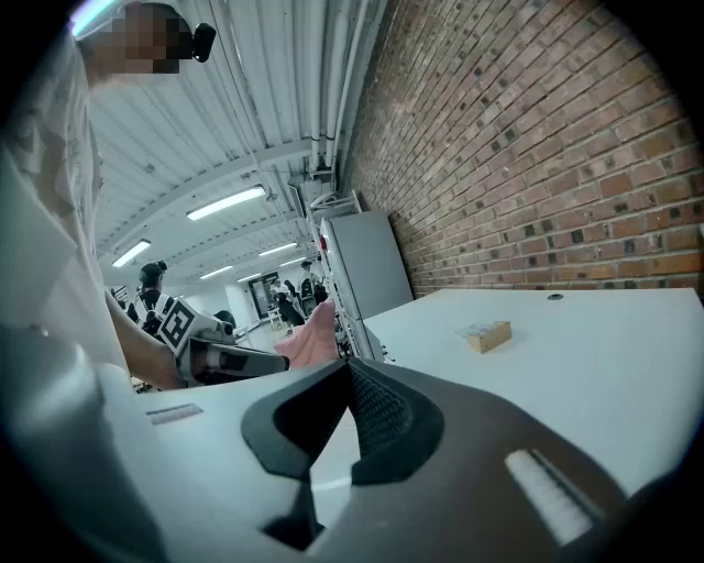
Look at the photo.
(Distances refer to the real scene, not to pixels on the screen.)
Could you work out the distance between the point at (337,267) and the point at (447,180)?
0.96 m.
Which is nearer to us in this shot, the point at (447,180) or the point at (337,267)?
The point at (447,180).
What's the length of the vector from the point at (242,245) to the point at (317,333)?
3.15 m.
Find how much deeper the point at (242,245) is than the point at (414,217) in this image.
2.27 m.
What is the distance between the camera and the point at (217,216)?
2.68 m.
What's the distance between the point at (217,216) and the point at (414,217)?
3.58 m.
